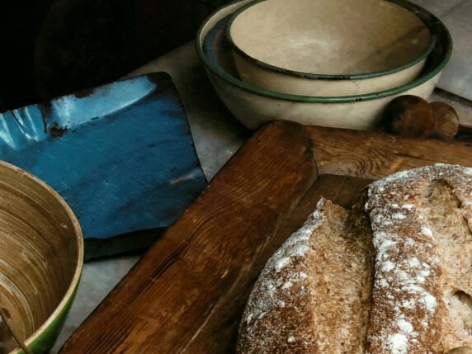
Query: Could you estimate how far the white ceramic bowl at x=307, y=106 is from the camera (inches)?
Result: 56.9 inches.
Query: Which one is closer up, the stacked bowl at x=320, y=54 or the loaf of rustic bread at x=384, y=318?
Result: The loaf of rustic bread.
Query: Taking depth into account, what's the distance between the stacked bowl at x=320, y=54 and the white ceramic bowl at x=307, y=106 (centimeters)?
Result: 11.8 centimeters.
